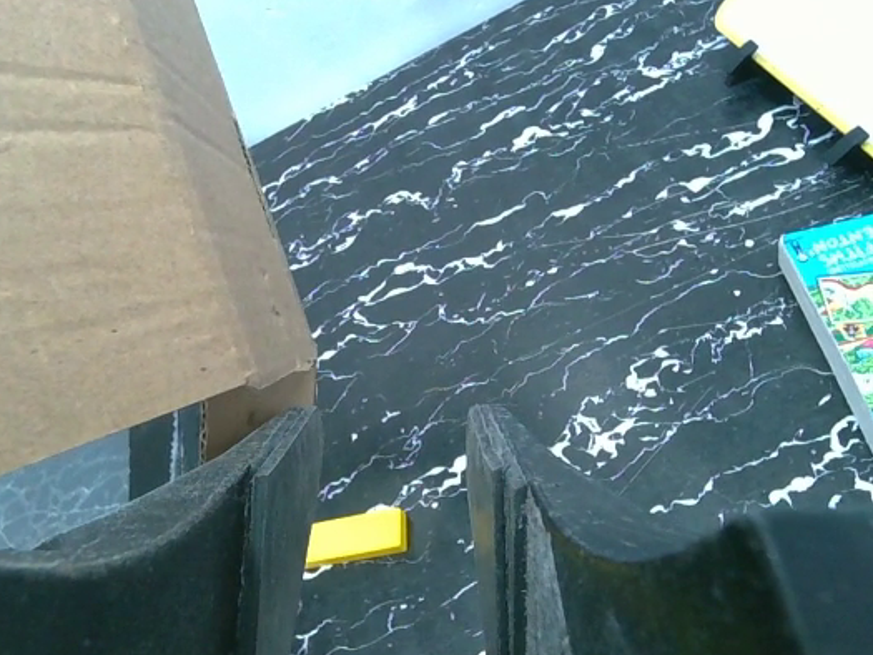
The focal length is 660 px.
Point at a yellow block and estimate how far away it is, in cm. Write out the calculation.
Position in the image: (369, 536)
Opposite edges: (352, 515), (359, 559)
Apparent size = √((359 − 352)² + (559 − 515)²) = 45 px
True size ≈ 3.1 cm
Depth = focal length × true size / apparent size = 660 × 3.1 / 45 = 45.5 cm
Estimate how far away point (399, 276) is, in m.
0.626
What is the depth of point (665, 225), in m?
0.543
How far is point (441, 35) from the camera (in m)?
0.845
